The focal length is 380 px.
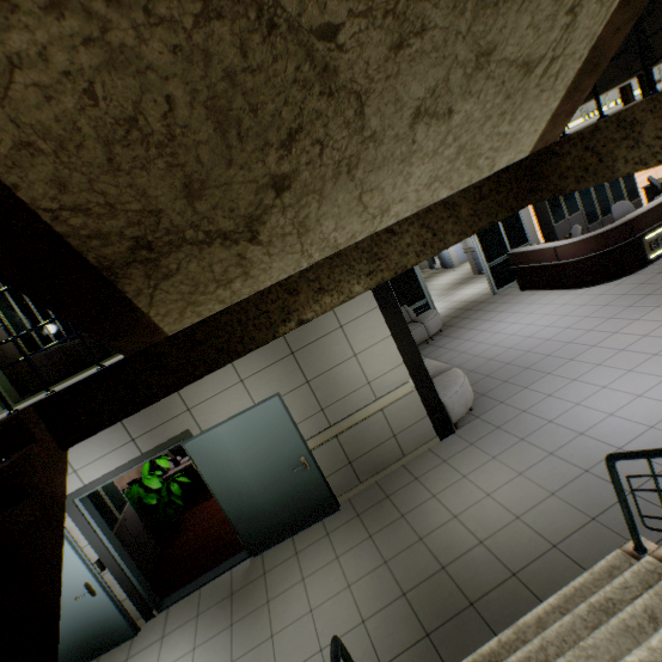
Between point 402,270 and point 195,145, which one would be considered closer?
point 195,145

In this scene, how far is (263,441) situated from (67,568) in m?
2.94

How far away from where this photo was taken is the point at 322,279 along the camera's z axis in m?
2.30

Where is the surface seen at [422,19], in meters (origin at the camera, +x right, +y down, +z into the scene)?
(0.27, -0.93, 1.18)

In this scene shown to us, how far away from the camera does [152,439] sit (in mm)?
5098

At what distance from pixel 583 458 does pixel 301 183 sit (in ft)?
16.1

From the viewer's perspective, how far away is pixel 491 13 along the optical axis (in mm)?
1302

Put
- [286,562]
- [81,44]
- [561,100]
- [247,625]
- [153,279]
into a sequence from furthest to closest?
[286,562]
[247,625]
[561,100]
[153,279]
[81,44]

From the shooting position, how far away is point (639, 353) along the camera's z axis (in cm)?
607

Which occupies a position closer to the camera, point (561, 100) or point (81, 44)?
point (81, 44)

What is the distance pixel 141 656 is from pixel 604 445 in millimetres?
6362

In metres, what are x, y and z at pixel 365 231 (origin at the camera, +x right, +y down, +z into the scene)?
(0.18, -0.52, 2.03)

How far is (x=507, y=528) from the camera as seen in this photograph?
419 centimetres

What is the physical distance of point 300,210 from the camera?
1616 mm

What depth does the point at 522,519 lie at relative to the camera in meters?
4.21

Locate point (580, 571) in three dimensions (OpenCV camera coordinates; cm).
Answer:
(224, 217, 346)

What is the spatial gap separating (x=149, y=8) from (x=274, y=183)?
637 mm

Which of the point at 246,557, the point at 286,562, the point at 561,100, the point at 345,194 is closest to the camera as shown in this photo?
the point at 345,194

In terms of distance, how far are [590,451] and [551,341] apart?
11.3 ft

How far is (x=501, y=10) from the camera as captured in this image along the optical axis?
1311 millimetres

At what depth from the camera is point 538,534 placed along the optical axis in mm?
3967

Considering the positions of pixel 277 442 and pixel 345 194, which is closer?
pixel 345 194

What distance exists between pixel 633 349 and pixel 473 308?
5.57 meters
